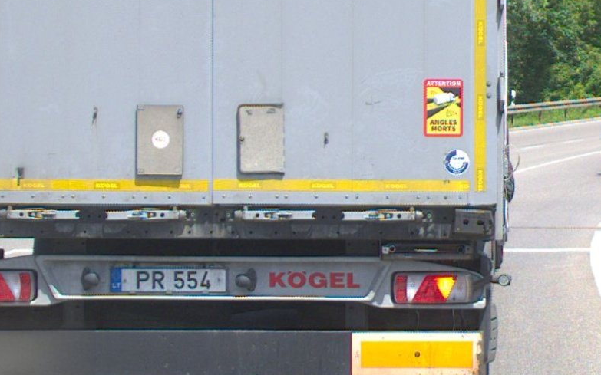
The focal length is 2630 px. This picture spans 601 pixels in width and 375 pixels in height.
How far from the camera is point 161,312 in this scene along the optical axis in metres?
12.5

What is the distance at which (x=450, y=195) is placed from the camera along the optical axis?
37.3 feet

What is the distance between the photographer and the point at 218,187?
451 inches

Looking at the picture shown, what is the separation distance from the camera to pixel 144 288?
11.7m

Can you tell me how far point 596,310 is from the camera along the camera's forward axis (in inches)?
805

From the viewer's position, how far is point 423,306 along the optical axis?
14.1 meters

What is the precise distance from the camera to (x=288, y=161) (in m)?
11.8

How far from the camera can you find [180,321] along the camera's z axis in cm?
1248

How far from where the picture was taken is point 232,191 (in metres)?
11.5

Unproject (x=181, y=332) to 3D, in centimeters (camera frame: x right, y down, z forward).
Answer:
(-56, 69, 1253)
